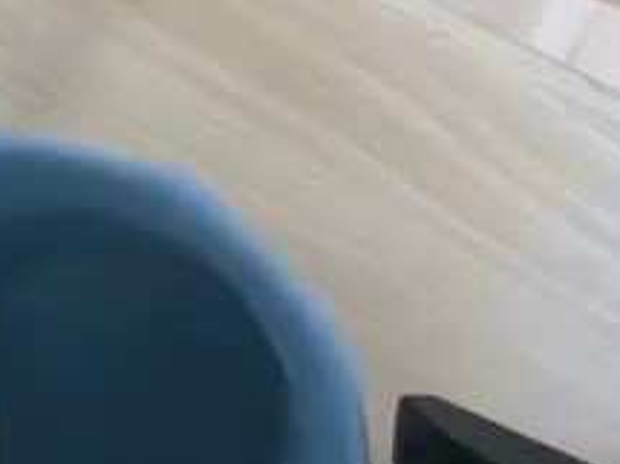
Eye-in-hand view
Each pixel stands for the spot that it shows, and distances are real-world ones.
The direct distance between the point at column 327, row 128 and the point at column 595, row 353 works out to 72 millimetres.
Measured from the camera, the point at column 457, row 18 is 210 millimetres away.
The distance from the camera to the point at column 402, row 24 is 208 millimetres.
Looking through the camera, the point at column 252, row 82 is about 206 millimetres away.
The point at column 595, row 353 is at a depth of 209 millimetres.
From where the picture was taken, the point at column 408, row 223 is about 207 millimetres away.
